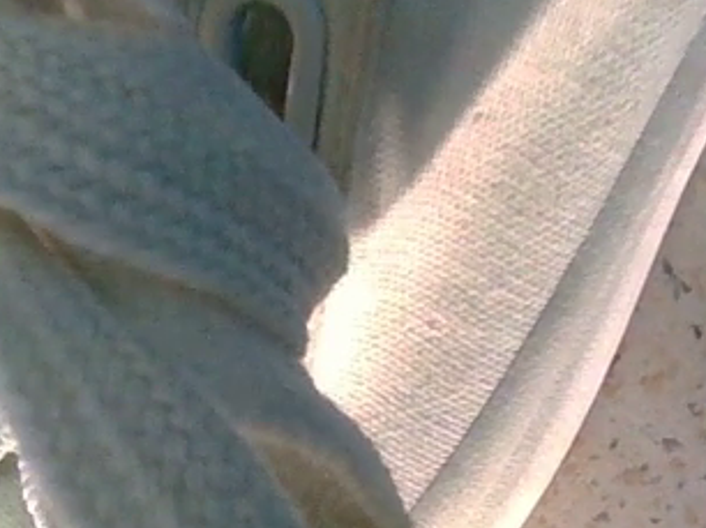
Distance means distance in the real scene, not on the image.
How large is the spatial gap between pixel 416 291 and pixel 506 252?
0.012 metres

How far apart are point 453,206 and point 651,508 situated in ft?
0.239

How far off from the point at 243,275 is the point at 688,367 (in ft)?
0.330

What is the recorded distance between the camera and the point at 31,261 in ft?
0.202

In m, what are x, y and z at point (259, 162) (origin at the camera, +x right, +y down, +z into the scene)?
(-0.007, -0.008, 0.070)

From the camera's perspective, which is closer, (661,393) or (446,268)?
(446,268)

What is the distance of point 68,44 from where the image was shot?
0.064 m

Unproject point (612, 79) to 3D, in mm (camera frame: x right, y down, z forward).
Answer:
(30, -21, 103)

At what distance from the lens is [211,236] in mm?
66

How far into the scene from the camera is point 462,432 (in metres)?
0.119

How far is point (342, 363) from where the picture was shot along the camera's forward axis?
0.115 meters

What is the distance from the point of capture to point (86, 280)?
6.4cm

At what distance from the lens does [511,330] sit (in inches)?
4.52

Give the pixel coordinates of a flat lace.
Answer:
(141,321)

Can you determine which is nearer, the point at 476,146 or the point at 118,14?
the point at 118,14

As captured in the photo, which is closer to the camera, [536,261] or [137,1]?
[137,1]

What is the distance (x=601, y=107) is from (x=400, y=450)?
5.0 centimetres

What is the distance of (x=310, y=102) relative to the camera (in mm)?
92
